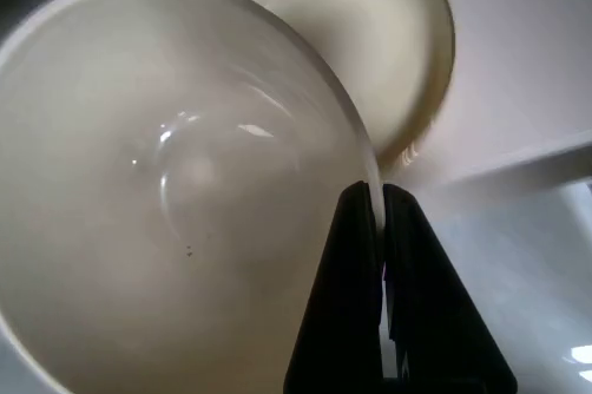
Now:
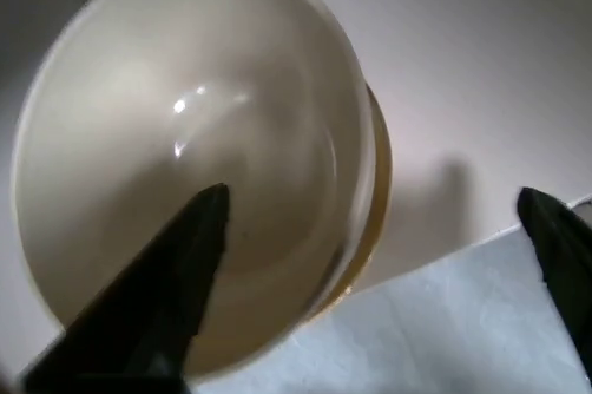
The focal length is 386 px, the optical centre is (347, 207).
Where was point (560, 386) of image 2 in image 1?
[553, 349]
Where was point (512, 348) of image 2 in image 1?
[513, 309]
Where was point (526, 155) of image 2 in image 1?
out of view
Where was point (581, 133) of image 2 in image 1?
out of view
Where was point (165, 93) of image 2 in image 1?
out of view
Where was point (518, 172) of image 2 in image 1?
[581, 90]
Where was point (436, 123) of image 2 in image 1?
[512, 40]
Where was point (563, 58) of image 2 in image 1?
out of view
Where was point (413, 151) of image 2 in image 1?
[486, 63]
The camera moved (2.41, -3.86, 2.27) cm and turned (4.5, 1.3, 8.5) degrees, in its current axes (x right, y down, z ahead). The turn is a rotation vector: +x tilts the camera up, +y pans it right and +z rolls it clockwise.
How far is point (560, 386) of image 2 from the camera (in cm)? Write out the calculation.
In image 1: (553, 349)
Lens distortion: small
With the camera's turn undone = (553, 349) rotated by (-4.5, -1.3, -8.5) degrees = (569, 350)
Shift in y = 350 - 386 = -36 px
Pixels from centre = 350 - 207 = 143 px
Depth = (focal length * move down - pixels from centre * move ahead) / shift = (386 * (-3.86) - 143 * 2.27) / (-36) = (-1489.96 - 324.61) / (-36) = -1814.57 / (-36) = 50.4 cm
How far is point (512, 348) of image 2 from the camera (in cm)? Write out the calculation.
In image 1: (513, 309)
Lens distortion: small
With the camera's turn undone = (513, 309) rotated by (-4.5, -1.3, -8.5) degrees = (522, 315)
Shift in y = 315 - 348 = -33 px
Pixels from centre = 315 - 207 = 108 px
Depth = (focal length * move down - pixels from centre * move ahead) / shift = (386 * (-3.86) - 108 * 2.27) / (-33) = (-1489.96 - 245.16) / (-33) = -1735.12 / (-33) = 52.6 cm
